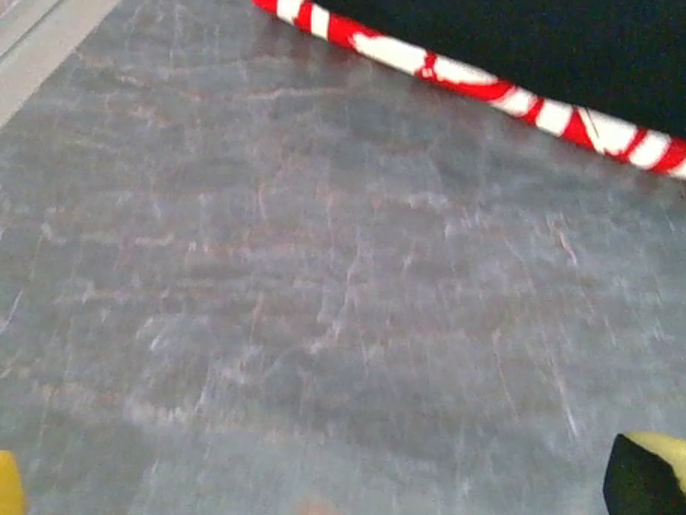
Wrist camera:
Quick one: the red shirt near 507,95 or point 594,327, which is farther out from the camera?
the red shirt near 507,95
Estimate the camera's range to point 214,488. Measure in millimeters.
170 mm
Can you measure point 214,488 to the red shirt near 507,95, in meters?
0.194 m
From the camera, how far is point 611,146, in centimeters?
25.5 cm
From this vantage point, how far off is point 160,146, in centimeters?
23.3 cm
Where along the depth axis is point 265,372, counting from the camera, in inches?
7.5 in
